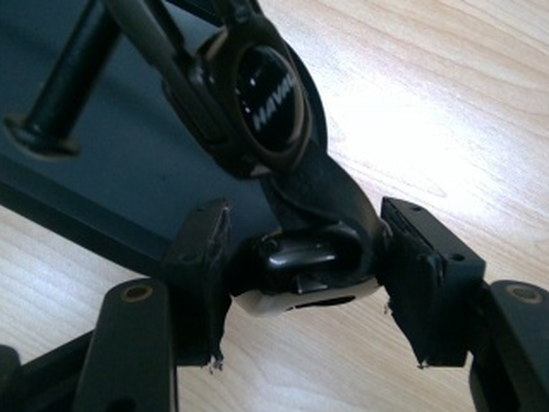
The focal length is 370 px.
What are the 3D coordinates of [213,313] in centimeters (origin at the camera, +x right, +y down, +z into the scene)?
(-1.3, 2.2, 7.7)

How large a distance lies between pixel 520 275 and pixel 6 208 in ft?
1.078

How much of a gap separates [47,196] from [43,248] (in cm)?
3.3

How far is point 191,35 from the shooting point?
0.722 feet

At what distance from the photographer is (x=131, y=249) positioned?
235 millimetres

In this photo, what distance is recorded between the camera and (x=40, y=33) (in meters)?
0.224

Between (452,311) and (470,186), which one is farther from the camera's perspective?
(470,186)

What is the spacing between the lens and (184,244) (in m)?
0.079

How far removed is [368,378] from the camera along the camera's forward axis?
0.241 meters

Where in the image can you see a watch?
(259,95)

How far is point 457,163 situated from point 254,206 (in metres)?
0.127

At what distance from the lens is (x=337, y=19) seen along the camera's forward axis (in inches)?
8.69

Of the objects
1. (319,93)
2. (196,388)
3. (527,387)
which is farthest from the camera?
(196,388)

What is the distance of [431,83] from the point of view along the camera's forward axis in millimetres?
223

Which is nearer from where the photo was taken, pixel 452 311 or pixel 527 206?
pixel 452 311

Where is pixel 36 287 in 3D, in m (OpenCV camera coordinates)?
(-0.154, 0.053, 0.240)

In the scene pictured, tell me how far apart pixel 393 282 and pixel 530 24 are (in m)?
0.217

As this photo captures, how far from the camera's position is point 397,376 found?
241 millimetres
